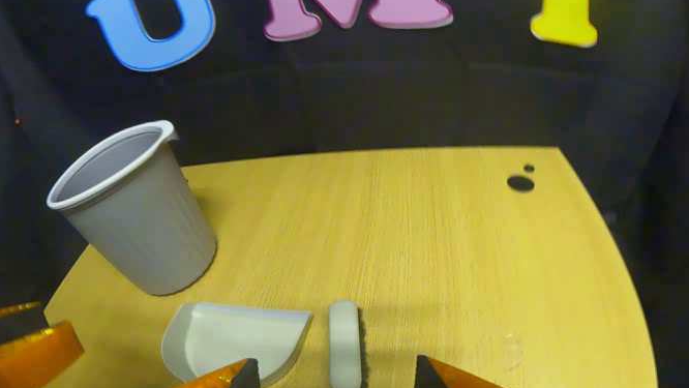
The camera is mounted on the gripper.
Distance from camera to the dustpan seen at <231, 337>: does it exceed 42 cm? Answer yes or no. Answer: no
Can you tell how far pixel <219, 379> is from the camera? Use cm. Answer: about 10.2 cm
Which is the closer of the two, pixel <513, 272> or pixel <300, 229>? Answer: pixel <513, 272>
Under 20 cm from the camera, pixel <519, 374>? Answer yes or no. Answer: no
